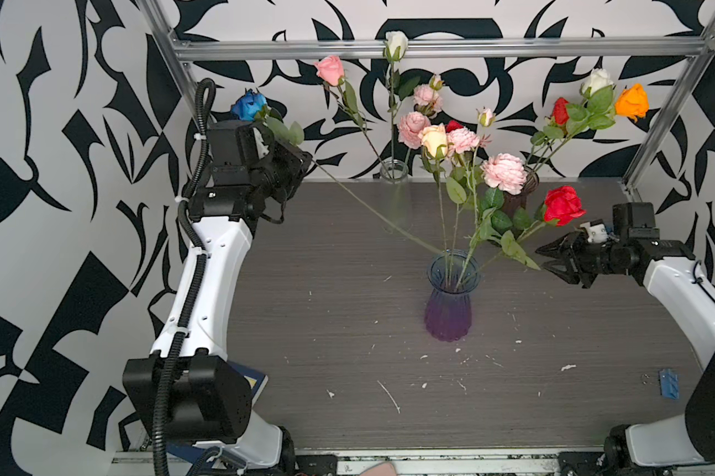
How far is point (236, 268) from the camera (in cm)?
53.2
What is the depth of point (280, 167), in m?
0.683
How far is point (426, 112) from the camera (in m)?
0.932
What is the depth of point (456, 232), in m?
0.798
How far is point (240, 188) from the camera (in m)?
0.556
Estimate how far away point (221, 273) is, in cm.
48.7
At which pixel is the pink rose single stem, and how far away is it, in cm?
(346, 95), 88.6 cm
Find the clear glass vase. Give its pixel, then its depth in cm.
(395, 192), 104.7 cm
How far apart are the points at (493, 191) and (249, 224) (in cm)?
39.5
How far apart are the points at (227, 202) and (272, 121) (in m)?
0.294
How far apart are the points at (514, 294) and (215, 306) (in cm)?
71.3
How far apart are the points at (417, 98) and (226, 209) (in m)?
0.534
